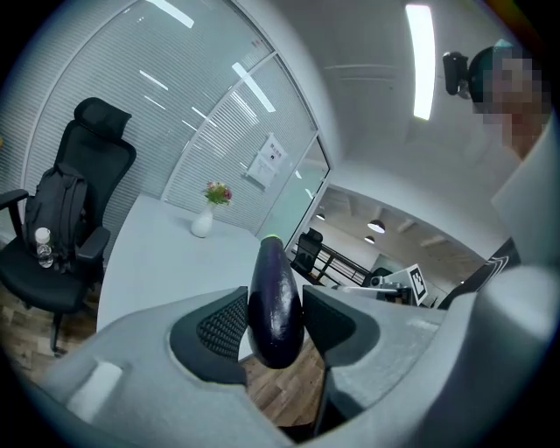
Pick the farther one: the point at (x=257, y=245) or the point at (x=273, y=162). the point at (x=273, y=162)
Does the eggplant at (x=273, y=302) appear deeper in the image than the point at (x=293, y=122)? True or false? false
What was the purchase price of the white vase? The photo cannot show that.
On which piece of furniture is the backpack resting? The backpack is resting on the black office chair.
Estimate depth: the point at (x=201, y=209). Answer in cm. 104 centimetres
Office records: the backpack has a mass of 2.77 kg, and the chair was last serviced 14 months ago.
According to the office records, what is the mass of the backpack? The backpack has a recorded mass of 2.77 kg.
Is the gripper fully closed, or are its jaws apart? Its jaws are apart, around an object.
